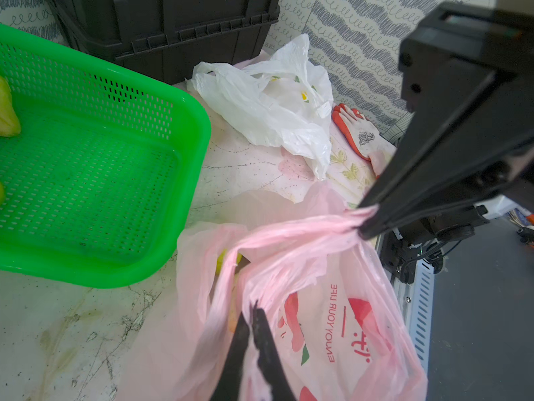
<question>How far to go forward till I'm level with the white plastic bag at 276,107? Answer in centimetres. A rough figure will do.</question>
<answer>36</answer>
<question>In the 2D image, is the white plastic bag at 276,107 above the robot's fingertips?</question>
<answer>yes</answer>
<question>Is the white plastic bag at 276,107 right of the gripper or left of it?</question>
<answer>right</answer>
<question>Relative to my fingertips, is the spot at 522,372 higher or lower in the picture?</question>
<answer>lower</answer>
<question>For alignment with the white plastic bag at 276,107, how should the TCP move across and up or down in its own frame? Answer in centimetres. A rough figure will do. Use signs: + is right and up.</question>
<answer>4, 4</answer>
